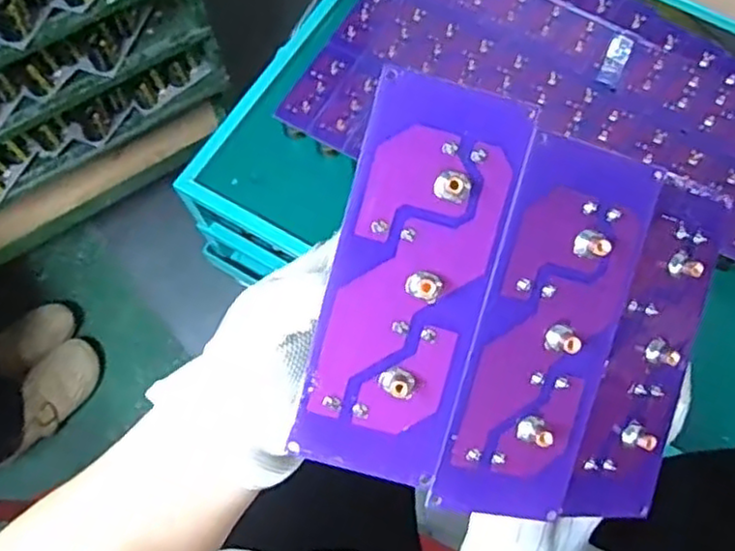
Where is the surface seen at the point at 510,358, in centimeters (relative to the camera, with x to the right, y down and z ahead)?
(5.1, 2.9, 24.4)

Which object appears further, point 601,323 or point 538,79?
point 538,79

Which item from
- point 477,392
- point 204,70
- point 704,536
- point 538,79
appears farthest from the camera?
point 204,70

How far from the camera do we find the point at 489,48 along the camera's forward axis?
977 mm

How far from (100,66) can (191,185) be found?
245 millimetres

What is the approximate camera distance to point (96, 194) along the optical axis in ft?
4.178

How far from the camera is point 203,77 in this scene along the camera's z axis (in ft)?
3.895

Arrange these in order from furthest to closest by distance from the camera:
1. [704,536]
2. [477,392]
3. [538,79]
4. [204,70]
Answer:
[204,70] → [538,79] → [704,536] → [477,392]

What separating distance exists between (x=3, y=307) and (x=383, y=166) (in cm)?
123.1

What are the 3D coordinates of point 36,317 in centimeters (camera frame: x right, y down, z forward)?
(-56.1, 7.2, 122.2)

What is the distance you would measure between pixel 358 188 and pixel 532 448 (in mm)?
114

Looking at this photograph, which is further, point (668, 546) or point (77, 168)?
point (77, 168)

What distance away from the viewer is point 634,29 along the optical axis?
968 mm

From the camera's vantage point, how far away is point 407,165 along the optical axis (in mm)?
234

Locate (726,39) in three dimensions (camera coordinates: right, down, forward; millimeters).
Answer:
(518, -341, 969)

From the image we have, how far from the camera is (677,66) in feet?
3.083

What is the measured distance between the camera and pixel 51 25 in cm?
93.8

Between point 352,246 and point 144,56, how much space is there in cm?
95.4

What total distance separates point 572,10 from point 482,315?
88.1 centimetres

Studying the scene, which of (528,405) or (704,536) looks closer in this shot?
(528,405)

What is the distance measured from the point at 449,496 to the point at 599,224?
111 millimetres

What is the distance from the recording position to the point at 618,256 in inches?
9.66

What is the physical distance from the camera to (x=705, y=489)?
2.103 ft
